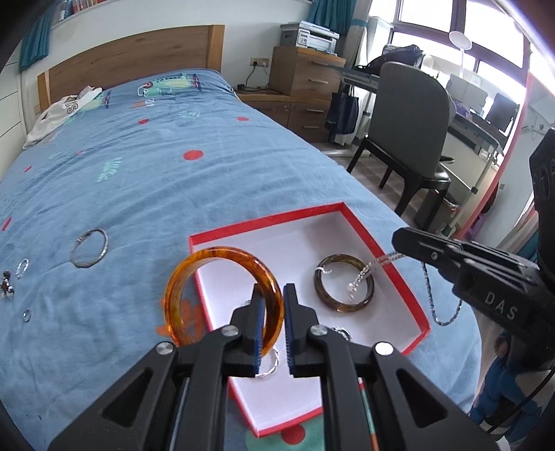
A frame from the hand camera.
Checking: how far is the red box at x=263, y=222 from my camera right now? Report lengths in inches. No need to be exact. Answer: The depth is 10 in.
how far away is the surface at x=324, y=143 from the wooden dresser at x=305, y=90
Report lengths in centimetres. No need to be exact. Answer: Around 56 cm, point to point.
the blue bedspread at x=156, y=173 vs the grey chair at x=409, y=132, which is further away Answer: The grey chair is the farther one.
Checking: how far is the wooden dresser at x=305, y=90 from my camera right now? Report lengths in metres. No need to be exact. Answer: Somewhere near 1.39 m.
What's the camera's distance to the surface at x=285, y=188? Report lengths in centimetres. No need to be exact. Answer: The depth is 35 cm.
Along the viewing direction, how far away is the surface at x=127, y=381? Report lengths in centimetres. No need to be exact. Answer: Roughly 4 cm from the viewpoint.
